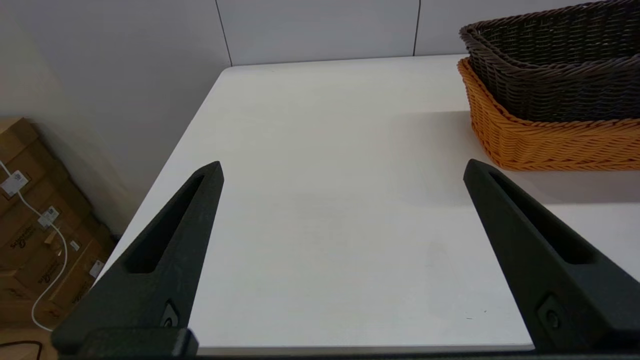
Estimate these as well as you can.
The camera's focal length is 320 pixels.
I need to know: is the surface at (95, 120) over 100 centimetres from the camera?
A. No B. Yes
A
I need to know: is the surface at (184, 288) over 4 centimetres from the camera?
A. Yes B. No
A
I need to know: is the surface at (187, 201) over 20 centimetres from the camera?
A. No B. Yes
A
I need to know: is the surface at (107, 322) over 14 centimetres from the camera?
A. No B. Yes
A
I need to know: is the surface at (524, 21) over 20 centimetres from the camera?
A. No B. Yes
B
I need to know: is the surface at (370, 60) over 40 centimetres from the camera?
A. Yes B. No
A
